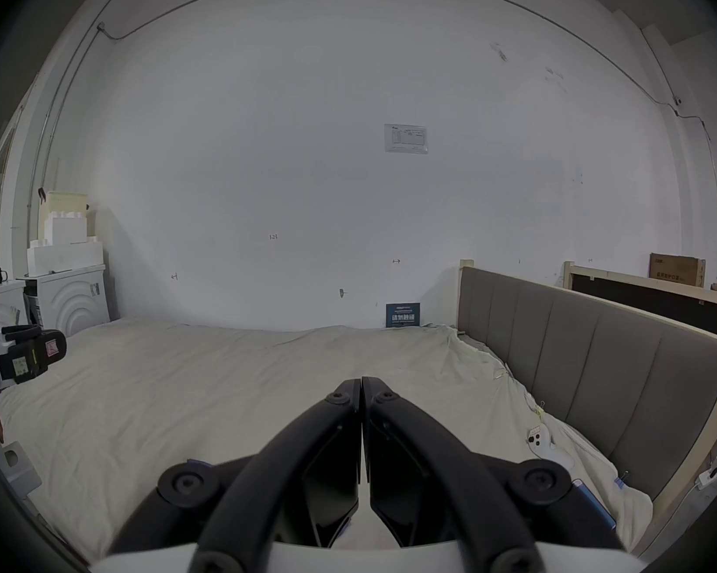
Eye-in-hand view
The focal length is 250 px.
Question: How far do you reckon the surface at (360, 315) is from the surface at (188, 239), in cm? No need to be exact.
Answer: 103 cm

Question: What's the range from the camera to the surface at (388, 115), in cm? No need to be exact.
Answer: 107 cm

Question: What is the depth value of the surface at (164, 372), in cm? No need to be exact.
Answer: 66 cm

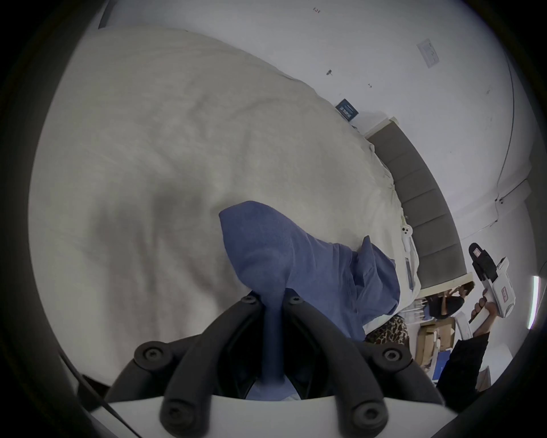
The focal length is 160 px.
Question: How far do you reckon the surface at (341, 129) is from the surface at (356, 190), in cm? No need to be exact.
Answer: 40 cm

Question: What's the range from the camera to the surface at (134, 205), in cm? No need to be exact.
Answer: 11 cm

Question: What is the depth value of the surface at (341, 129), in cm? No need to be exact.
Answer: 63 cm

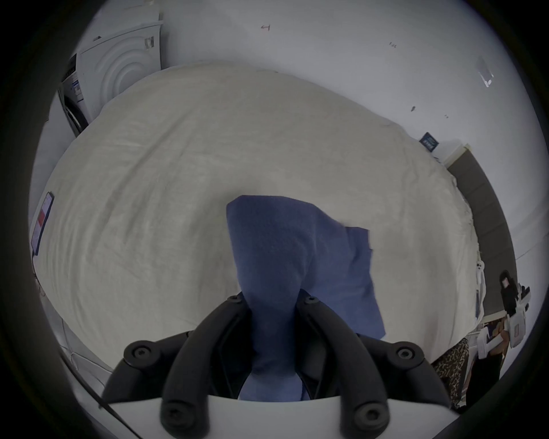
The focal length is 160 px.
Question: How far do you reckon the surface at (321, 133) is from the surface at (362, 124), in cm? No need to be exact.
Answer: 28 cm

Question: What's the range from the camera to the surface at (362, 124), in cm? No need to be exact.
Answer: 48 cm

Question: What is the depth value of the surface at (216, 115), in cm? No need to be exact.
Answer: 30 cm

